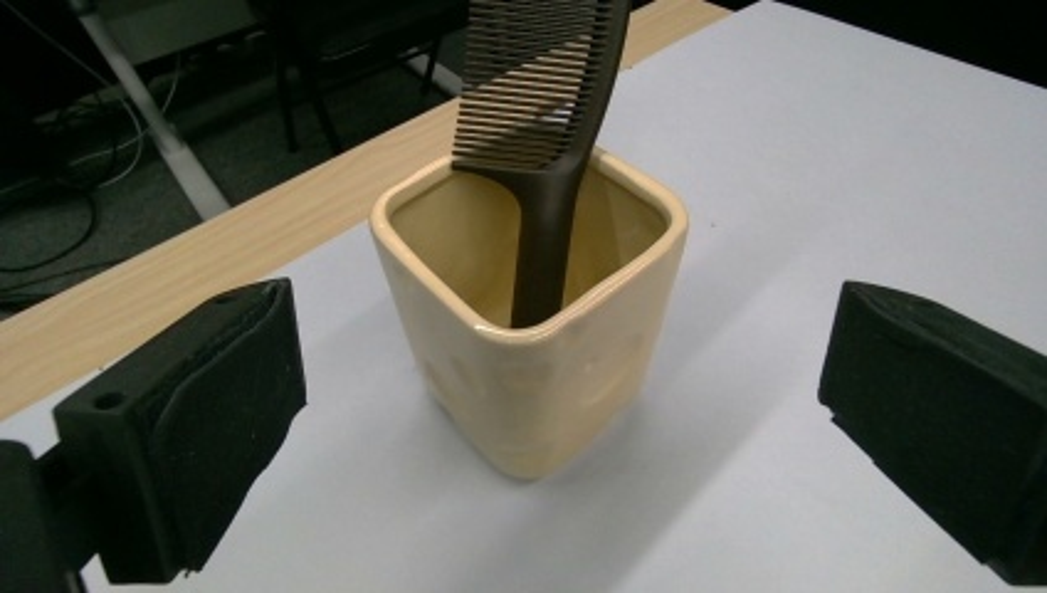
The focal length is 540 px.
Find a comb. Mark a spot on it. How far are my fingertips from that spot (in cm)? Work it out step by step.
Where the fingertips would meet: pixel (572, 327), depth ≈ 11.2 cm
Comb: pixel (544, 45), depth ≈ 17.9 cm
Ahead = object depth − fingertip depth = 17.9 − 11.2 = 6.7 cm
Right of the fingertips ≈ -0.3 cm
Down from the fingertips ≈ -9.0 cm
Total distance = √(ahead² + right² + down²) = √(6.7² + (-0.3)² + (-9.0)²) = 11.2 cm
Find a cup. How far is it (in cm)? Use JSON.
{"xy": [532, 386], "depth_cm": 15.7}
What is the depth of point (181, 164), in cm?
131.0
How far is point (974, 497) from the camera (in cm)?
6.7
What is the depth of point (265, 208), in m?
0.368
